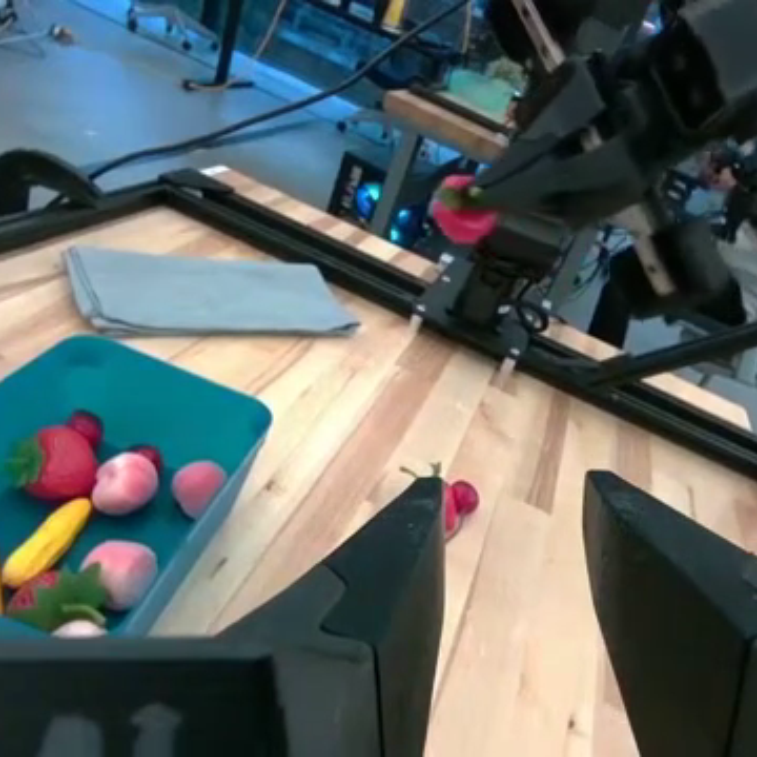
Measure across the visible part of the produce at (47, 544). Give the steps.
Physical span: about 5.7 cm
Edges: (7, 585), (89, 503)
Span in pixels = sqrt((89 - 7)^2 + (585 - 503)^2) = 116 px
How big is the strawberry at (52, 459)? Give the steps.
Physical span: about 3.8 cm
Edges: (52, 427), (52, 499)
Span in pixels = 499 - 427 = 72 px
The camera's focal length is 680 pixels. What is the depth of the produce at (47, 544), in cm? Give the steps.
Depth = focal length * physical span / span in pixels = 680 * 5.7 / 116 = 33.4 cm
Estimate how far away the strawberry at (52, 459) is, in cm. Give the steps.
Depth = focal length * physical span / span in pixels = 680 * 3.8 / 72 = 35.9 cm
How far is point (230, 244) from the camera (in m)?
0.721
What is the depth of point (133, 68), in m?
4.160
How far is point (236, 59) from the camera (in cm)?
472.7
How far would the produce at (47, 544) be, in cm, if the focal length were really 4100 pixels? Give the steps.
Depth = focal length * physical span / span in pixels = 4100 * 5.7 / 116 = 201.5 cm
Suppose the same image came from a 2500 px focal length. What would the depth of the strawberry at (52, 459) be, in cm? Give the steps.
Depth = focal length * physical span / span in pixels = 2500 * 3.8 / 72 = 131.9 cm
